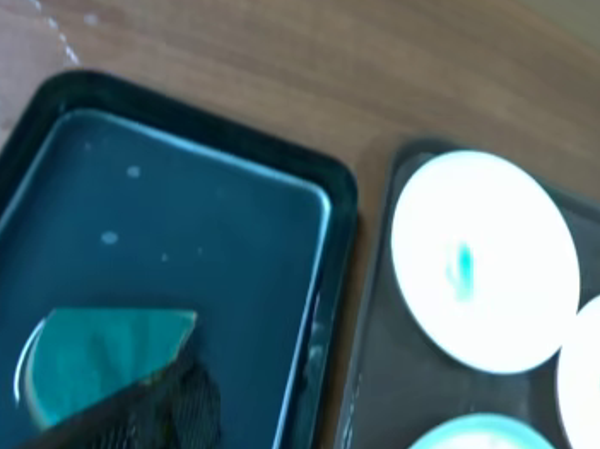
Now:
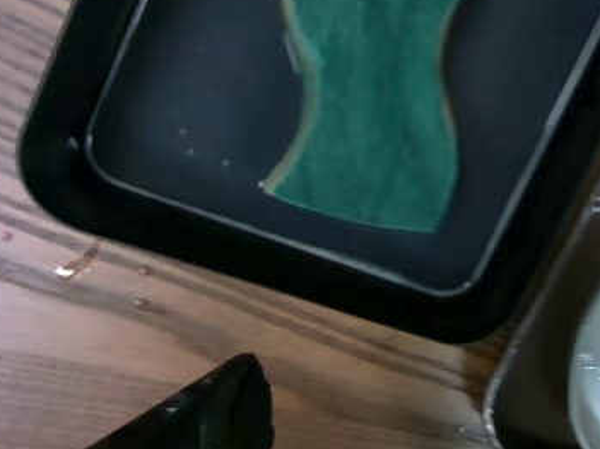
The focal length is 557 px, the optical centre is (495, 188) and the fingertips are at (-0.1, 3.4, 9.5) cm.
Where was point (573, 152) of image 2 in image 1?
[304, 426]
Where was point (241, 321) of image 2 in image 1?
out of view
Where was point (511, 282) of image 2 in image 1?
out of view
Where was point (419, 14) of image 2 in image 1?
[148, 368]
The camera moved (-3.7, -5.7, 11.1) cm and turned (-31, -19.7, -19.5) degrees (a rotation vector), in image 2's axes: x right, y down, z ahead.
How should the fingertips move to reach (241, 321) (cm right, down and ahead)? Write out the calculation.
Match in image 1: out of view, so can't triangulate
Depth ≈ 24.9 cm
Right of the camera = (x - centre x) × depth / focal length = (241 - 495) × 24.9 / 557 = -11.4 cm
Down from the camera = (y - centre y) × depth / focal length = (321 - 188) × 24.9 / 557 = 5.9 cm
Offset = (right, down, depth) - fingertips = (-11.4, 5.9, 24.9) - (-0.1, 3.4, 9.5) = (-11.3, 2.5, 15.4) cm
Between the fingers? no
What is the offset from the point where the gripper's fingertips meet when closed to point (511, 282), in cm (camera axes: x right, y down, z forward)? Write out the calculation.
Match in image 1: out of view, so can't triangulate
Depth ≈ 27.0 cm
Right of the camera = (x - centre x) × depth / focal length = (511 - 495) × 27.0 / 557 = 0.8 cm
Down from the camera = (y - centre y) × depth / focal length = (282 - 188) × 27.0 / 557 = 4.6 cm
Offset = (right, down, depth) - fingertips = (0.8, 4.6, 27.0) - (-0.1, 3.4, 9.5) = (0.9, 1.2, 17.5) cm
Between the fingers? no
